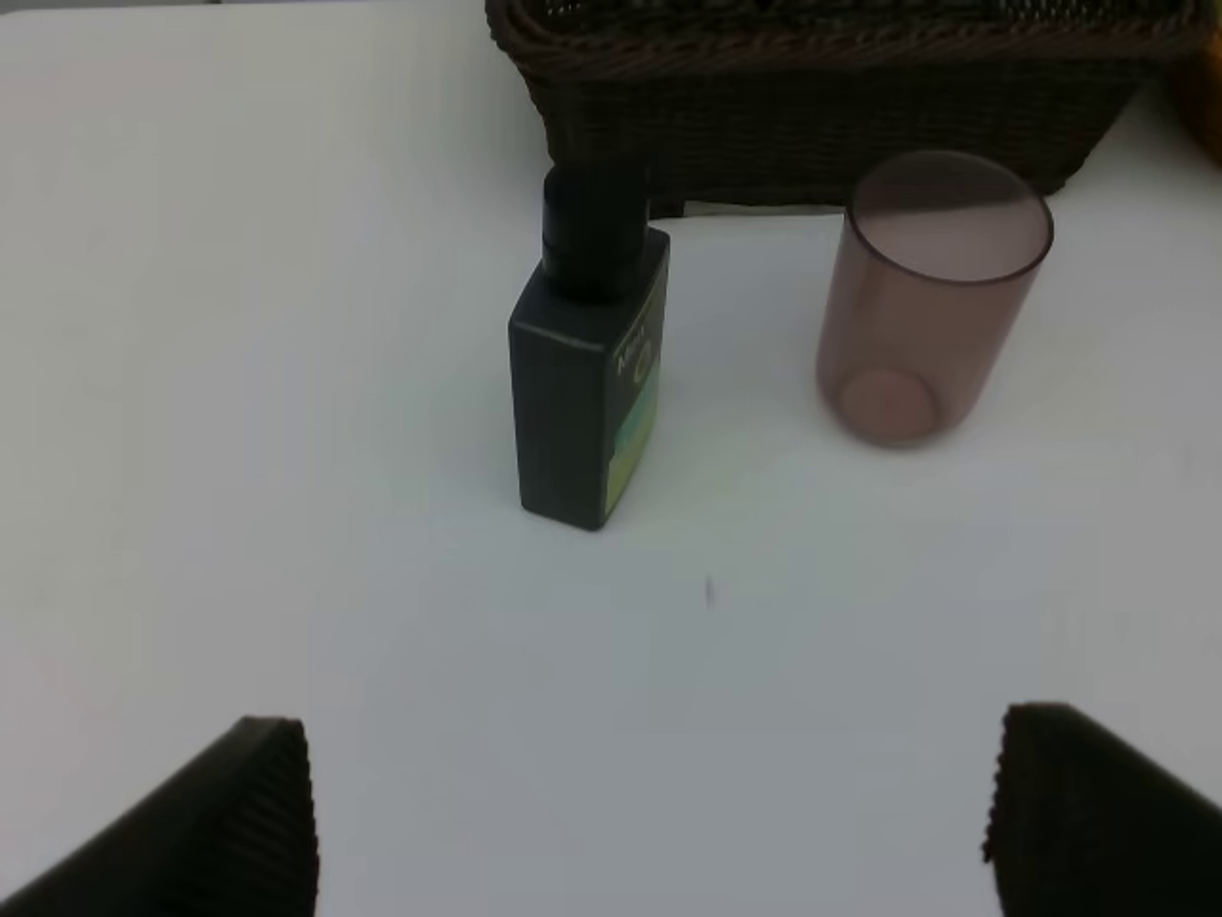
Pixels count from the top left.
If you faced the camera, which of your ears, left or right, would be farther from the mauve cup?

right

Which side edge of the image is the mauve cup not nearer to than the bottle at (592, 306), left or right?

left

